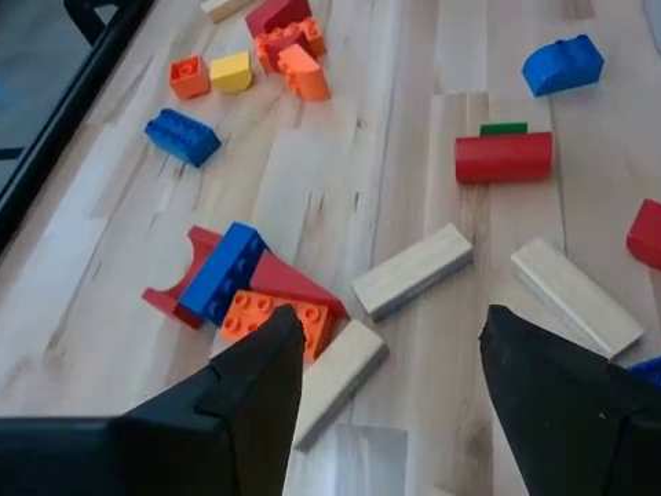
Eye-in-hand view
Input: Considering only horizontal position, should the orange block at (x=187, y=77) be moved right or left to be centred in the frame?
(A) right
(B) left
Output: (A)
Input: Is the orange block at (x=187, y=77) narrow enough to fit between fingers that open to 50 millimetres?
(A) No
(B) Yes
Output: (B)
